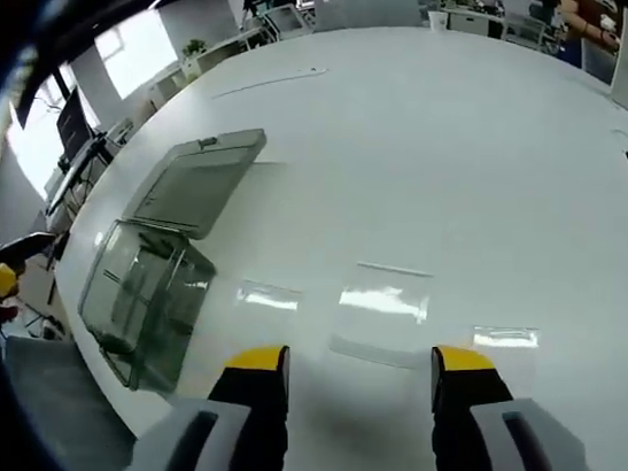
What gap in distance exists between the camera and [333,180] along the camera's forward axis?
0.664 ft

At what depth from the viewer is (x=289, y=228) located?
18.6 cm

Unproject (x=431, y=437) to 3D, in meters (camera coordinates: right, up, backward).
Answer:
(0.056, -0.108, -0.083)

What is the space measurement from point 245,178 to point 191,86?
881 millimetres

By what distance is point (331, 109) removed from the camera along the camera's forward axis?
279mm

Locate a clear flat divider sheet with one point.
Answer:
(381, 309)

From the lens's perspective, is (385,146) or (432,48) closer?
(385,146)

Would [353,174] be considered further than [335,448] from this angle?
Yes

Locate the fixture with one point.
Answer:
(144, 294)

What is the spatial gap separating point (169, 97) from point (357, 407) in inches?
184.04

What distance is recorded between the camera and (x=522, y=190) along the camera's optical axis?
0.145 metres

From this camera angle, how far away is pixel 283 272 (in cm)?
16.6

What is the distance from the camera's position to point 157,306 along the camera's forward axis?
126 millimetres

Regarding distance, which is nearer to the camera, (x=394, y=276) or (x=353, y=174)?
(x=394, y=276)

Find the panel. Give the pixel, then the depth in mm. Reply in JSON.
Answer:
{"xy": [195, 177], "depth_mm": 233}

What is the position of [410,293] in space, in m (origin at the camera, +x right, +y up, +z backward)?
(0.057, -0.035, -0.133)

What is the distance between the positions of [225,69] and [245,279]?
0.924 metres

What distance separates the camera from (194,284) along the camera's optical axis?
0.528 feet

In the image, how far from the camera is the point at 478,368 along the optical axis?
2.63 inches

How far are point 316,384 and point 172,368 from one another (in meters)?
0.108
